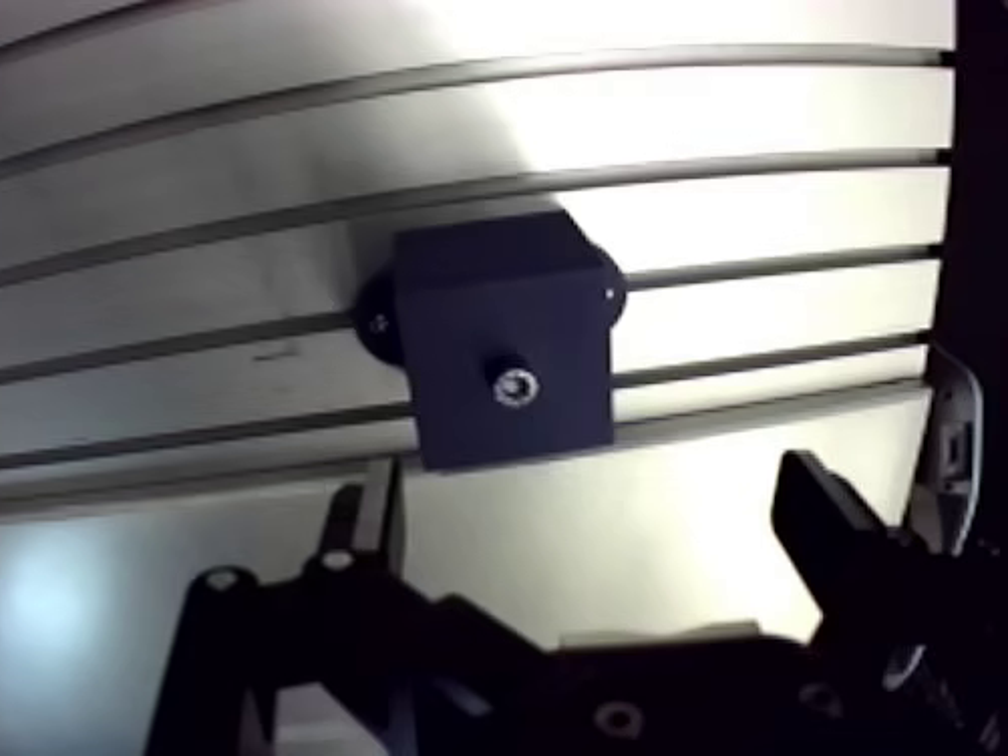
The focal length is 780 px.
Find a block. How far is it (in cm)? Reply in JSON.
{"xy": [473, 302], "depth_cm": 26.3}
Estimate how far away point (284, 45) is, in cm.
27.8
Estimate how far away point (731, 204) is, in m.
0.32
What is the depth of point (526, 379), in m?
0.27
